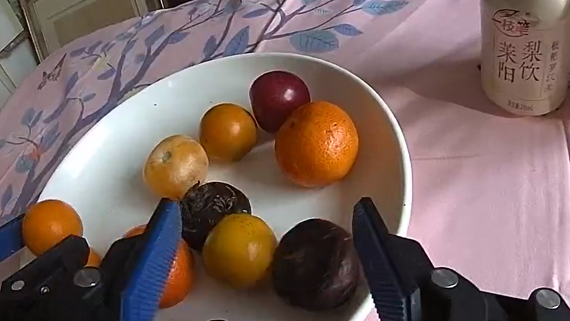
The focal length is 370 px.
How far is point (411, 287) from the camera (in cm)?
7.2
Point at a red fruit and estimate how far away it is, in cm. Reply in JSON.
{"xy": [277, 93], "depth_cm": 23.4}
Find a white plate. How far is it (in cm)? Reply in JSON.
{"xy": [99, 178], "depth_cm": 27.3}
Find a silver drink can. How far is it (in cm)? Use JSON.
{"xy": [529, 0], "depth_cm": 15.3}
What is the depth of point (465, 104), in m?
0.223
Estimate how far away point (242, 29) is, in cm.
37.9
